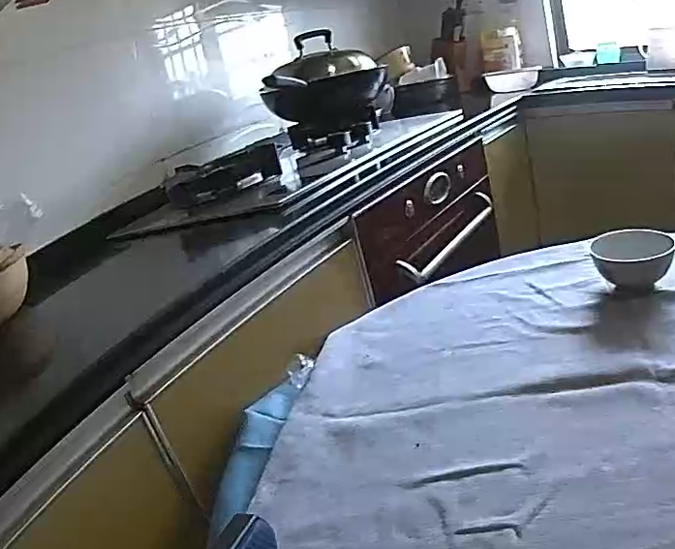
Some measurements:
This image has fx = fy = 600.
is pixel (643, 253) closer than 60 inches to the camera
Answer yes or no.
yes
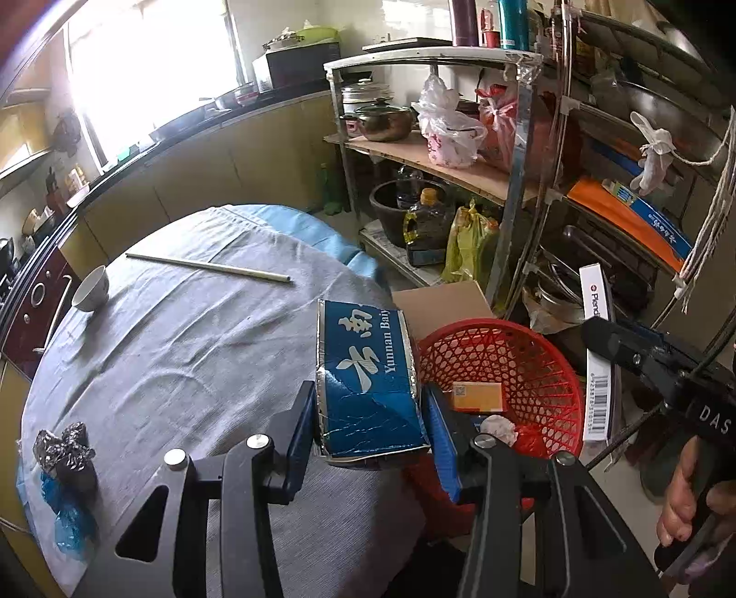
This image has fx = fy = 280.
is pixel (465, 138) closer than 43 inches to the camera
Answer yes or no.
yes
